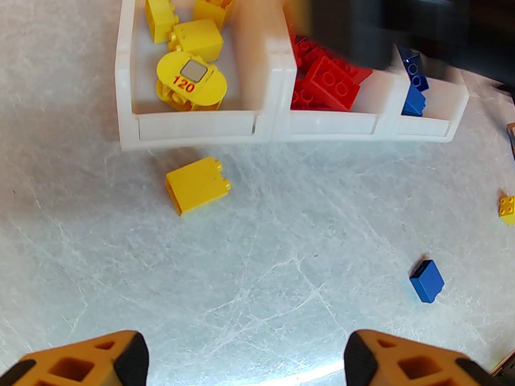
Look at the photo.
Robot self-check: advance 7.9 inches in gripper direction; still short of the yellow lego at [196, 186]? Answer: no
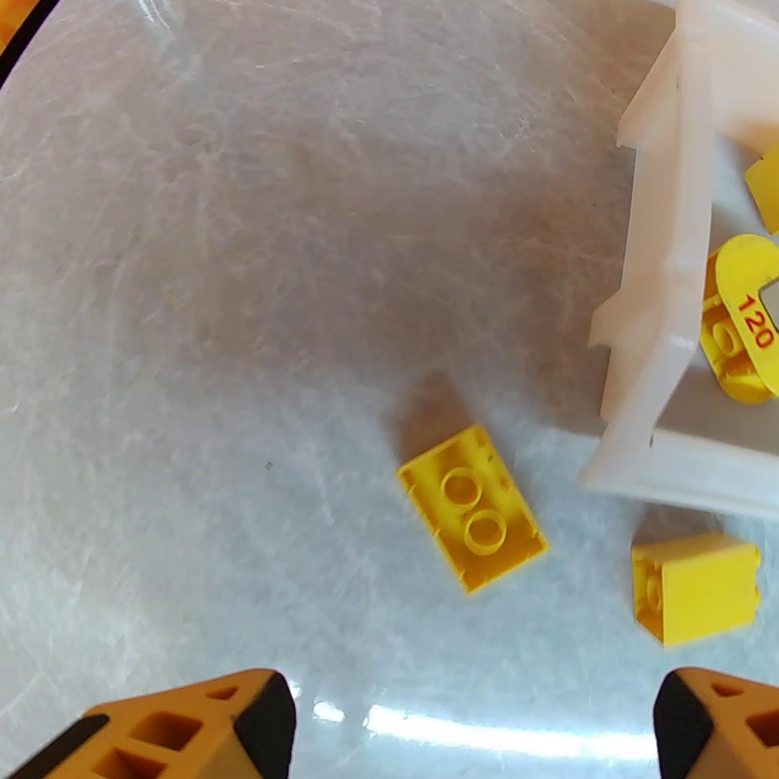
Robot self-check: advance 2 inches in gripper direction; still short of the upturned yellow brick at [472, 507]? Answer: yes
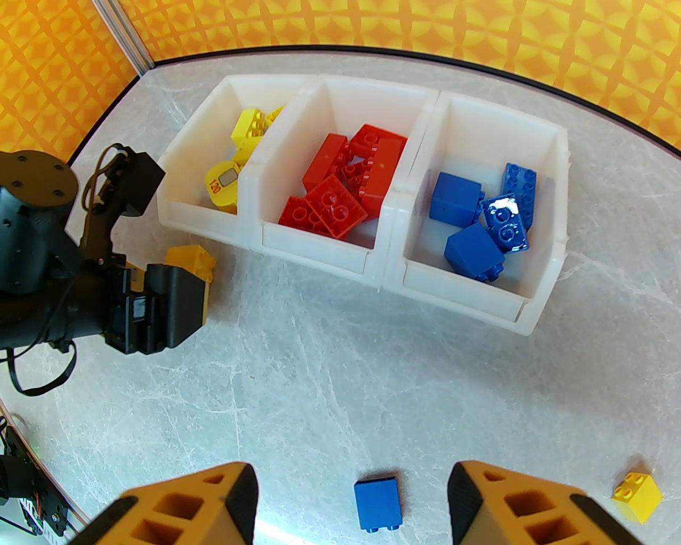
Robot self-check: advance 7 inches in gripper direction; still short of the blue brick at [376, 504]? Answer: no
